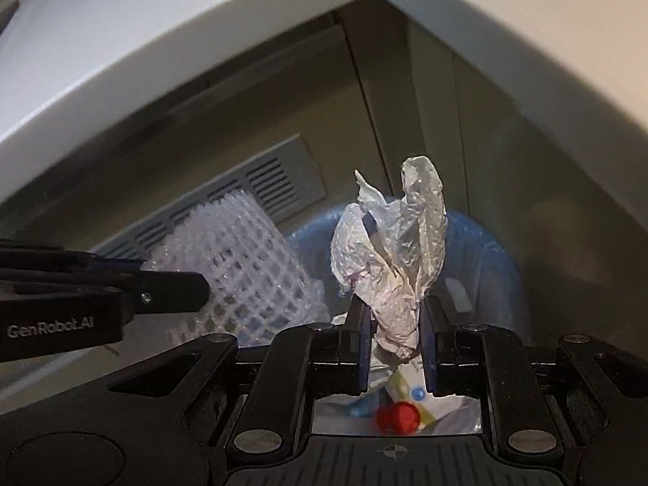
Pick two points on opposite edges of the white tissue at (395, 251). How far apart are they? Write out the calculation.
True span: about 3.5 cm
Edge pixels: (334, 233), (441, 266)
Span in the image = sqrt((441 - 334)^2 + (266 - 233)^2) = 112 px
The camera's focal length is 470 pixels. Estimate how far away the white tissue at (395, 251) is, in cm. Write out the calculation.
Depth = focal length * true span / span in the image = 470 * 3.5 / 112 = 14.7 cm
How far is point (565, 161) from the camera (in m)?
0.225
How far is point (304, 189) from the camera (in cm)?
41.0
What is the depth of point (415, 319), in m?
0.133
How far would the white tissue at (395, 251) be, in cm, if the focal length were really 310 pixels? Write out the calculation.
Depth = focal length * true span / span in the image = 310 * 3.5 / 112 = 9.7 cm
